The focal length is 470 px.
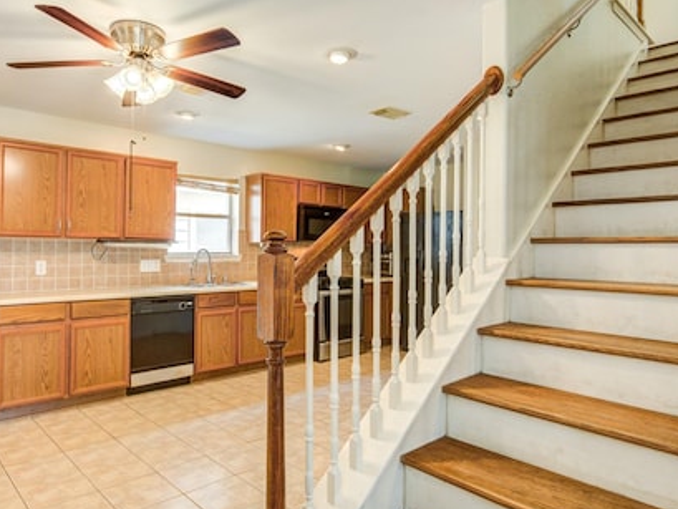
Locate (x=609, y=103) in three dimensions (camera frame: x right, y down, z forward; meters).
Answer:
(1.75, -0.99, 3.23)

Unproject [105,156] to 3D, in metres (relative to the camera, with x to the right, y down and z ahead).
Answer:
(-2.07, -0.86, 4.00)

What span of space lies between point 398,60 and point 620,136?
1.43 m

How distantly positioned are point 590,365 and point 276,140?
13.0ft

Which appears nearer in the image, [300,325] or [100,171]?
[100,171]

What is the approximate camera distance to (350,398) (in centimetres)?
384

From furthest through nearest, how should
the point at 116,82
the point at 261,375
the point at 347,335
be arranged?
the point at 347,335
the point at 261,375
the point at 116,82

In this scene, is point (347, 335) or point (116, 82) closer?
point (116, 82)

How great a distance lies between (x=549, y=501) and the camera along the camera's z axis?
139 centimetres

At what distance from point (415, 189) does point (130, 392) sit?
337cm

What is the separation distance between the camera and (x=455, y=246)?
2.04m

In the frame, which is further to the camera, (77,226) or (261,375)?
(261,375)

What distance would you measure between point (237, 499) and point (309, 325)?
1.44m

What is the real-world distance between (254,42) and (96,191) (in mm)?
2237

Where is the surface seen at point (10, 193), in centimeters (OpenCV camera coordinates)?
(-257, -48, 348)

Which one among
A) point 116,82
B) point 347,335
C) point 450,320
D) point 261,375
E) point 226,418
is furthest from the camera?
point 347,335

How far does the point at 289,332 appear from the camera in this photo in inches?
51.6

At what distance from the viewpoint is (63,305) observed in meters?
3.56

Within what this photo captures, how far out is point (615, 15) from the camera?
3.39m

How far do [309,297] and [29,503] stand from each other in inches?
78.9

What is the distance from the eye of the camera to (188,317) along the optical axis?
437 centimetres

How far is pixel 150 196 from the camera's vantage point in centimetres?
431

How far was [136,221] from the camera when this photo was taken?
13.9 feet
